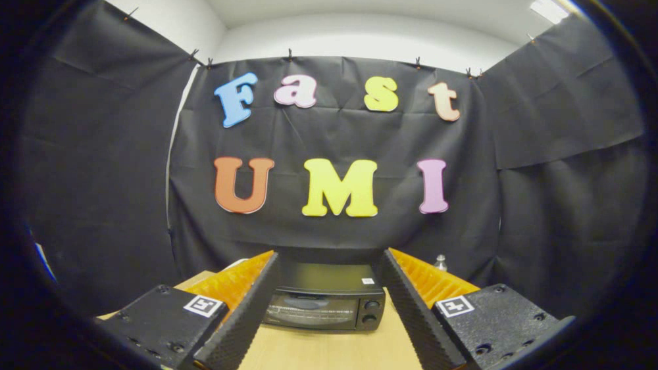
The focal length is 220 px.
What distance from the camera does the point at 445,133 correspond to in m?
1.131

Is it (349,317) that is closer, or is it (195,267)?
(349,317)

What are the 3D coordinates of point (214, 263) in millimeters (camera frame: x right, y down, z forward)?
(-603, 484, 957)

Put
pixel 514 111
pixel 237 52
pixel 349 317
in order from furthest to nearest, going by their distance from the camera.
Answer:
pixel 237 52, pixel 514 111, pixel 349 317

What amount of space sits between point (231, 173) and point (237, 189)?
104 millimetres

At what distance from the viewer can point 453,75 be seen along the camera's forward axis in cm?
121.1

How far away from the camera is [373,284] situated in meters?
0.521

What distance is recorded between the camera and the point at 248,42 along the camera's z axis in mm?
1366

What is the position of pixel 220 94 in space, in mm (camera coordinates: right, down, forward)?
(-717, -664, 1170)

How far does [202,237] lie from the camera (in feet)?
3.136

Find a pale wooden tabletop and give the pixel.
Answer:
[329,357]

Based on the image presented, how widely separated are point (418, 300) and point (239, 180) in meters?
1.099

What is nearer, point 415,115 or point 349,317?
point 349,317

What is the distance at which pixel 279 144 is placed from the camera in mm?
1111

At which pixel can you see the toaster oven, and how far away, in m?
[323, 305], 0.482 m

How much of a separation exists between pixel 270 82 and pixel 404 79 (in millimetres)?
889

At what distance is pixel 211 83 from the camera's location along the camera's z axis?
3.910ft

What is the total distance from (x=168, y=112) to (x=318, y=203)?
114.7 cm

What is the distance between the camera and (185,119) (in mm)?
1079
